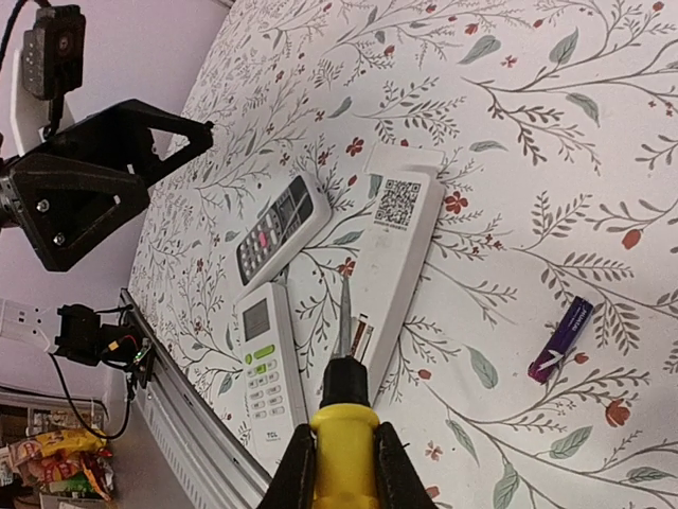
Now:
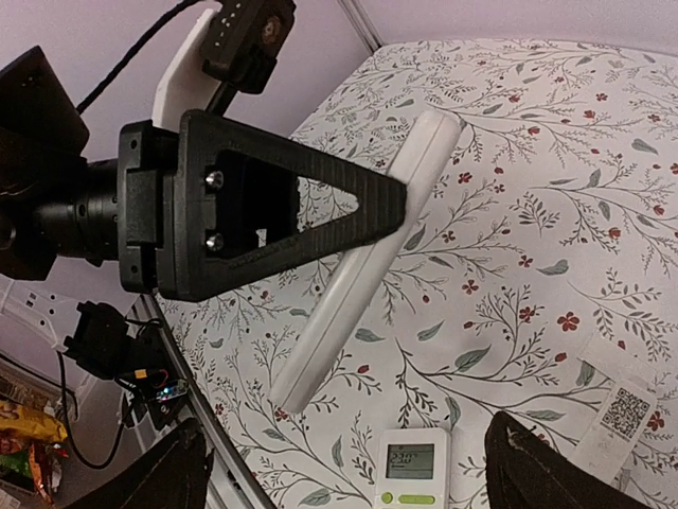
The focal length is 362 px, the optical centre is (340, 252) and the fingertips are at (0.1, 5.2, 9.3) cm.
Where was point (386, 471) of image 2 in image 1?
[245, 336]
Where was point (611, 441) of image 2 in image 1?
[388, 236]
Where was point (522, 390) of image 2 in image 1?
[328, 224]
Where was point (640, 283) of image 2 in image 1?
[416, 80]
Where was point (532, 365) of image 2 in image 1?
[331, 198]
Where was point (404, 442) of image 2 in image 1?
[250, 306]
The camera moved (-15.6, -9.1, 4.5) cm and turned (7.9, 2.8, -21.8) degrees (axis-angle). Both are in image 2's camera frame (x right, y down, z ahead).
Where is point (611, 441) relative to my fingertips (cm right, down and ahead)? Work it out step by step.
Same point in image 1: (388, 236)
Lens distortion: too large to triangulate
Depth ≈ 16.1 cm
Right of the camera ≈ 17.0 cm
Down from the camera ≈ 11.9 cm
Offset = (right, down, depth) - fingertips = (17.0, 11.9, 16.1) - (0.1, 5.2, 9.3) = (16.9, 6.7, 6.8) cm
Between the fingers? no
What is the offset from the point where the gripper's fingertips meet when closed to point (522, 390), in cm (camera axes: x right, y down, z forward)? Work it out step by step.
Same point in image 1: (328, 224)
Lens distortion: too large to triangulate
Depth ≈ 23.1 cm
Right of the camera ≈ 13.4 cm
Down from the camera ≈ 10.2 cm
Offset = (right, down, depth) - fingertips = (13.4, 10.2, 23.1) - (0.1, 5.2, 9.3) = (13.3, 5.0, 13.8) cm
Between the fingers? no
